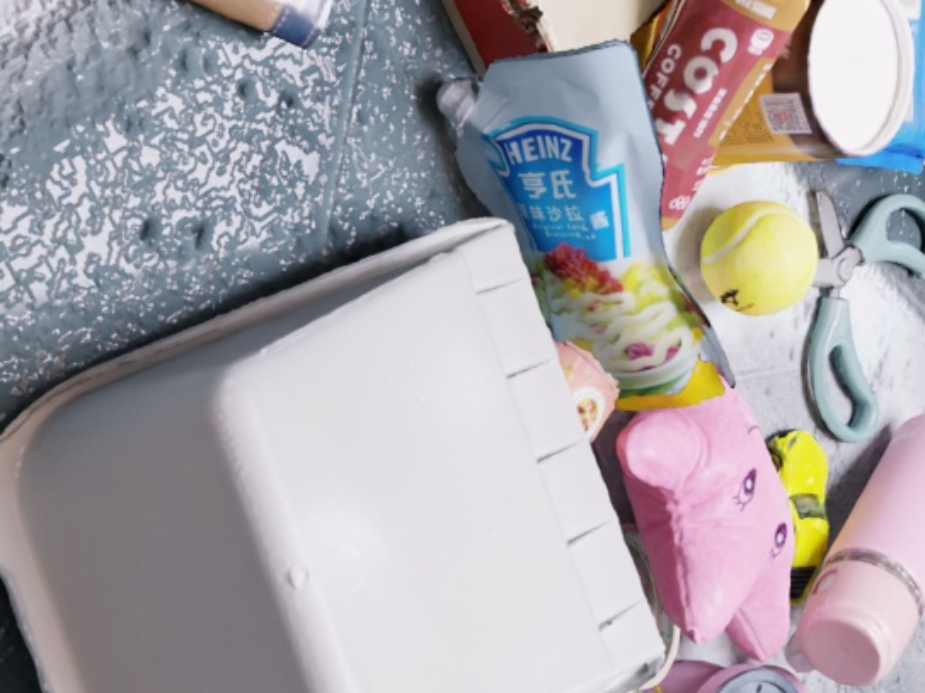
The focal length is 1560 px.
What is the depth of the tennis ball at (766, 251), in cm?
86.7
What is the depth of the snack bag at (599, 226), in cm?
73.8
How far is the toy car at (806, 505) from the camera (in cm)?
94.0
